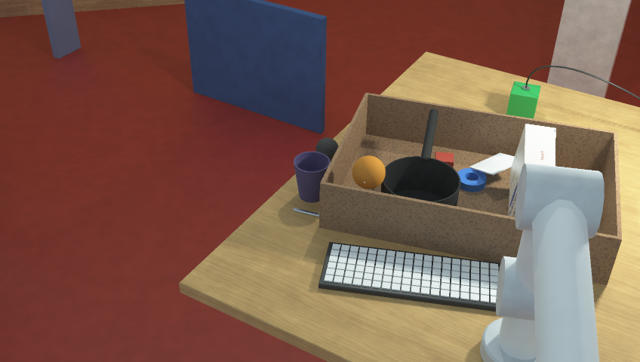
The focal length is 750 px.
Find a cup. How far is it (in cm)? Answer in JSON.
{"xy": [309, 179], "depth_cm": 165.4}
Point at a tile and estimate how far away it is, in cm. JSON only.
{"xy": [494, 164], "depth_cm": 176.3}
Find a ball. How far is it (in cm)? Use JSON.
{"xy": [327, 147], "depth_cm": 180.2}
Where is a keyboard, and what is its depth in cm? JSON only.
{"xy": [410, 276], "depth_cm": 149.0}
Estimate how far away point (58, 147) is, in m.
3.287
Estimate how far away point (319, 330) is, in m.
1.394
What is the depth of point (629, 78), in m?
3.866
